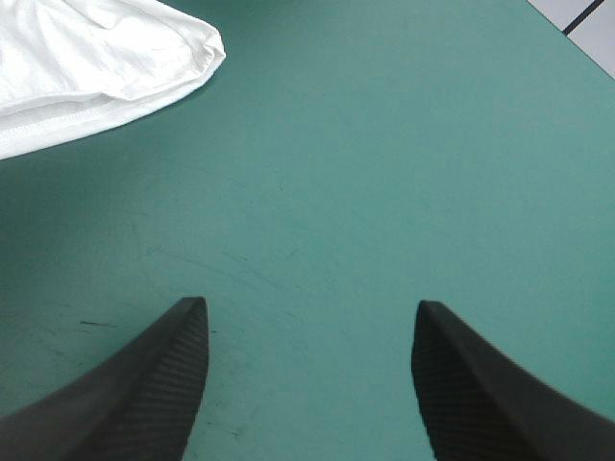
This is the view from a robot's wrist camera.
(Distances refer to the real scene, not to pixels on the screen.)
point (434, 117) → point (412, 317) length: 19 cm.
which farther point (359, 270) or point (61, 348): Point (359, 270).
camera depth of point (275, 66): 41 cm.
point (412, 317) depth: 39 cm.
point (61, 348) → point (394, 174) length: 29 cm.
point (175, 119) depth (from camera): 37 cm.
line length point (275, 66) to point (359, 270): 19 cm.
